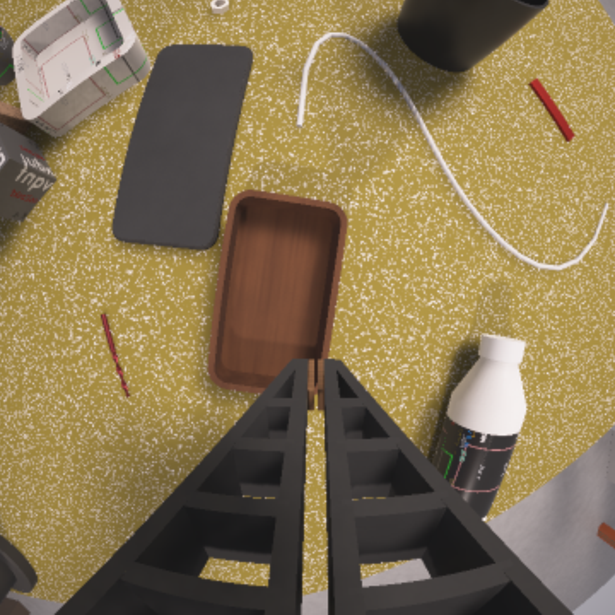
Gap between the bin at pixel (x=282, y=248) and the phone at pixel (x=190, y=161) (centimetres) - 0.7 cm
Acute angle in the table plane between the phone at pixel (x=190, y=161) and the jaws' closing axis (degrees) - 83 deg
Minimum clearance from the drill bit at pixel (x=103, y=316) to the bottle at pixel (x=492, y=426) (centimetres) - 20.4 cm
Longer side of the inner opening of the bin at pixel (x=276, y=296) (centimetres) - 9.8 cm
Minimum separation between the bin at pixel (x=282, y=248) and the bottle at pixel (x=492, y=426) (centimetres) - 8.6 cm
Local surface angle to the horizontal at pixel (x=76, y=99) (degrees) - 89 deg
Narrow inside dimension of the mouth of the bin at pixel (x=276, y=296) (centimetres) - 5.5 cm
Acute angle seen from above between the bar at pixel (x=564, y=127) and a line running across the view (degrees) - 51 deg
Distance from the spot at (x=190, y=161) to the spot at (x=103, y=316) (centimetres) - 10.9 cm
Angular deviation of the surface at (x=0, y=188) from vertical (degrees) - 1 deg
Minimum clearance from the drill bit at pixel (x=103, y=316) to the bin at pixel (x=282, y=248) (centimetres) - 6.4 cm
